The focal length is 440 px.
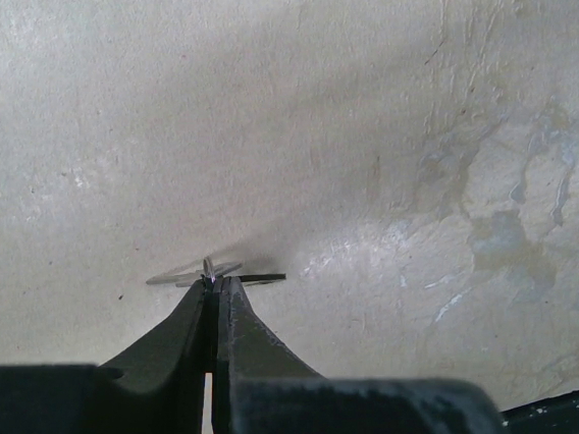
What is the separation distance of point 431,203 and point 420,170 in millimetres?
15

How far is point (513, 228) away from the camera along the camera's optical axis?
20.4cm

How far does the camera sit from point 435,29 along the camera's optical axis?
184 mm

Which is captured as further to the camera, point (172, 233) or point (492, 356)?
point (492, 356)

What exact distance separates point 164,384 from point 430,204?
0.534 feet

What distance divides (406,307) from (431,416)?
0.181m

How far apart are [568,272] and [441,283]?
57mm

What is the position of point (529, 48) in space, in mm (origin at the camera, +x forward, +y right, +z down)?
(189, 98, -69)

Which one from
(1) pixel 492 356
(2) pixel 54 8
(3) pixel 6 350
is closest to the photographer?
(2) pixel 54 8

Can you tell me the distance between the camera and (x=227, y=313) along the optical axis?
10.7cm

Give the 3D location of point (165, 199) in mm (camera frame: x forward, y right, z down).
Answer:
(187, -54, -8)

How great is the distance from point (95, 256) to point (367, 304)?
12.5 cm

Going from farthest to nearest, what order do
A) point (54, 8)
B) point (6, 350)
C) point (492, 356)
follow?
point (492, 356), point (6, 350), point (54, 8)

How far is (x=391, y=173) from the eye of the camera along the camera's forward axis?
0.636 ft

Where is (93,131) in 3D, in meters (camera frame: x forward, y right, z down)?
(0.178, -0.084, -0.036)

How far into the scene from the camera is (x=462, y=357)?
0.705ft

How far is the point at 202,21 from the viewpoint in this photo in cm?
17.4

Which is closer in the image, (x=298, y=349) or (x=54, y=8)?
(x=54, y=8)

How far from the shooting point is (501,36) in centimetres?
18.7

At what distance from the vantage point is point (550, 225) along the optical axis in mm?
206

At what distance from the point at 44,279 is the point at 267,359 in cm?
15.2

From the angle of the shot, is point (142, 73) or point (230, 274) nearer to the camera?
point (142, 73)

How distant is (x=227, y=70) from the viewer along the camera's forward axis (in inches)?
7.03
